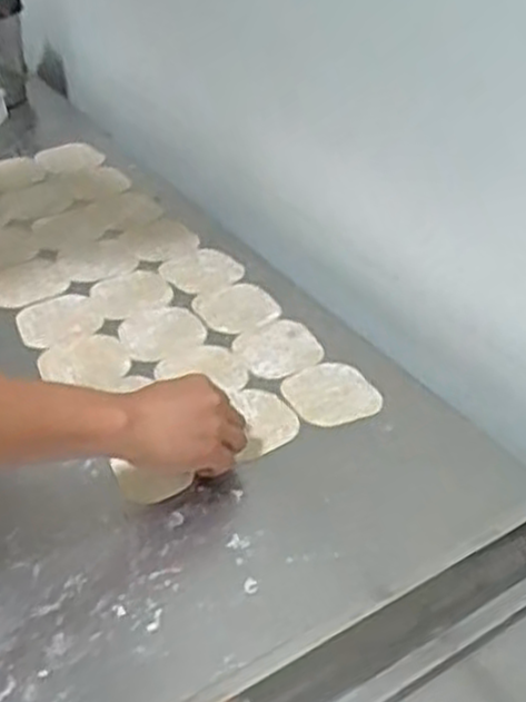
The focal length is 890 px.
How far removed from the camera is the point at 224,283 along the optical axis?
0.94 meters

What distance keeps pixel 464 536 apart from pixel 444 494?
0.190 feet

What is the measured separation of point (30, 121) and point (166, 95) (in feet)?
0.76

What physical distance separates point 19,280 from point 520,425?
0.54m

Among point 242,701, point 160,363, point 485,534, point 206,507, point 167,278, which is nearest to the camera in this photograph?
point 242,701

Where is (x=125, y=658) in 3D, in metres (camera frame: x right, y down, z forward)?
(-0.093, 0.208, 0.604)

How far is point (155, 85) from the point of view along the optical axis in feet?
3.81

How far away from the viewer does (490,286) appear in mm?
798

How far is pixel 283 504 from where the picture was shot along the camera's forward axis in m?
0.71

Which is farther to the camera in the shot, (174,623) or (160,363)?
(160,363)

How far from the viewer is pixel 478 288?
812 millimetres

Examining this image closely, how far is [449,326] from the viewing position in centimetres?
83.0

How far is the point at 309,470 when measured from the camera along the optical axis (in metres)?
0.74

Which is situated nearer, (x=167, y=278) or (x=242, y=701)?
(x=242, y=701)

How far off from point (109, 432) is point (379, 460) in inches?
9.42

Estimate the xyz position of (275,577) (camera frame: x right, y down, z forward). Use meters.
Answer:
(0.009, 0.167, 0.655)

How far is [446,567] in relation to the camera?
60.9 centimetres

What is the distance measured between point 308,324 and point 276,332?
44 mm

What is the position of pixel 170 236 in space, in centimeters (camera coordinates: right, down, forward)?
(-10.5, -13.0, 101.3)

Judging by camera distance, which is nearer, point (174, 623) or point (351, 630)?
point (351, 630)

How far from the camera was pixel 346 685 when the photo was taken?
57.6 cm

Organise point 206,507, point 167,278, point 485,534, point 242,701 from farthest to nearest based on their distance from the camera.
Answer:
point 167,278 > point 206,507 > point 485,534 > point 242,701

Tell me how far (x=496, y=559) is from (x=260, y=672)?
201 mm
